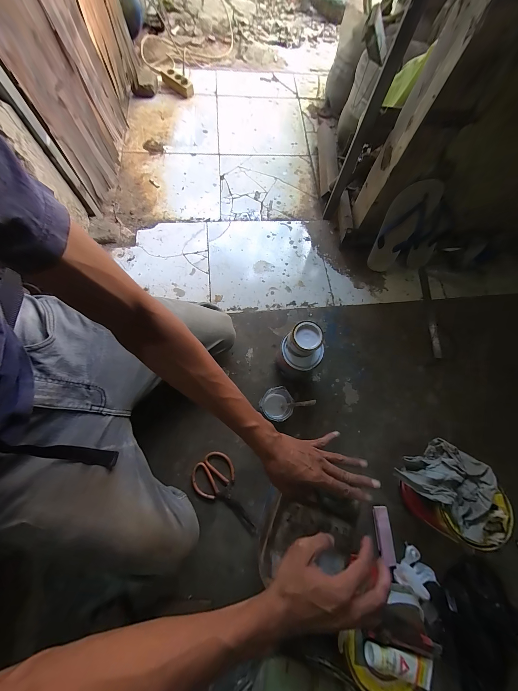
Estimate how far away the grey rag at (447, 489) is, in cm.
52.7
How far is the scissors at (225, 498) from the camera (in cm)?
62.0
